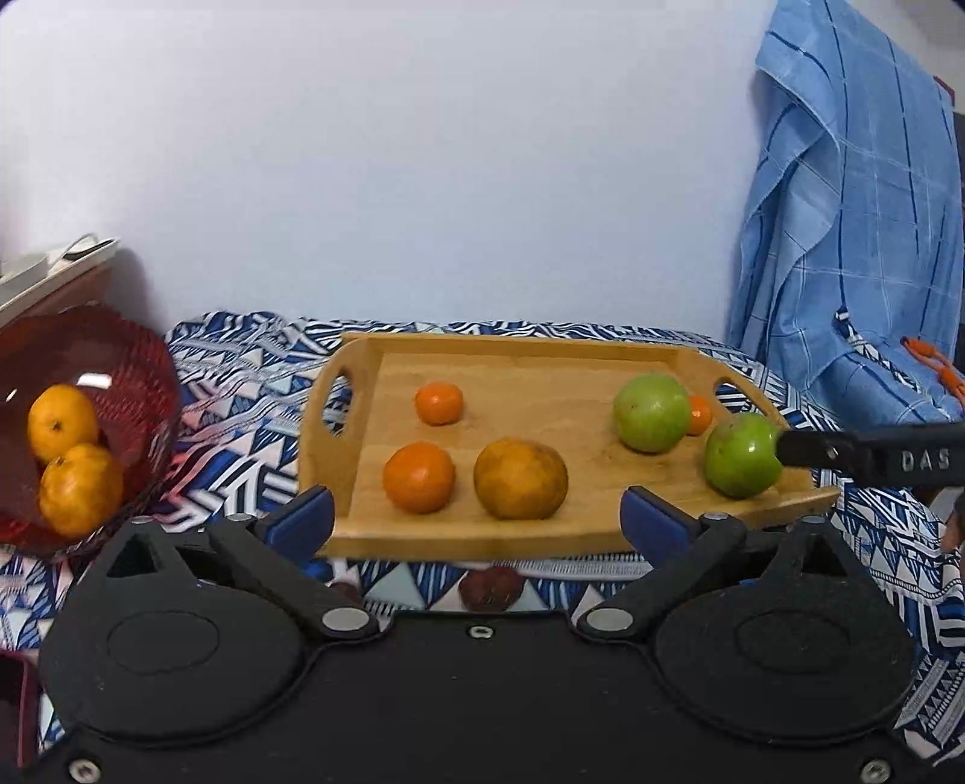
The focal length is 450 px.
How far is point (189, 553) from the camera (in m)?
0.075
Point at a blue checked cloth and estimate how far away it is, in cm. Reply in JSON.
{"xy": [852, 230], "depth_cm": 51.9}
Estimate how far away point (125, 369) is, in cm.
27.1
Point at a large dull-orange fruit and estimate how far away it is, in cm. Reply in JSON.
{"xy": [520, 480], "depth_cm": 22.1}
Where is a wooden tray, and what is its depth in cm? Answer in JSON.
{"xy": [547, 390], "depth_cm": 38.2}
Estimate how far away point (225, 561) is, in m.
0.076
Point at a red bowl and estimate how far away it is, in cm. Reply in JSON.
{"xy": [119, 363], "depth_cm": 27.0}
